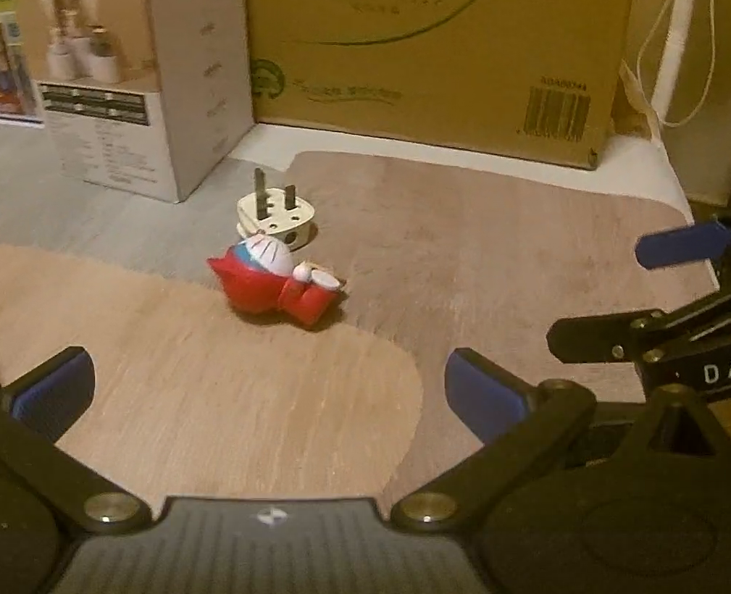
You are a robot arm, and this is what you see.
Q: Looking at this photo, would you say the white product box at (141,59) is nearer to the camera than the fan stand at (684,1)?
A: Yep
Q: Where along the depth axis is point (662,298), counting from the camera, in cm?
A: About 34.1 centimeters from the camera.
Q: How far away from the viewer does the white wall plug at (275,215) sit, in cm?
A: About 34.9 centimeters from the camera.
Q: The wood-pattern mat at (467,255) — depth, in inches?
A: Estimated at 14.3 inches.
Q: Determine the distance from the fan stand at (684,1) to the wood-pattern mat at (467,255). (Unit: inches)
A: Best guess: 27.5 inches.
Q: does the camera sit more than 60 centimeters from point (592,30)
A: Nope
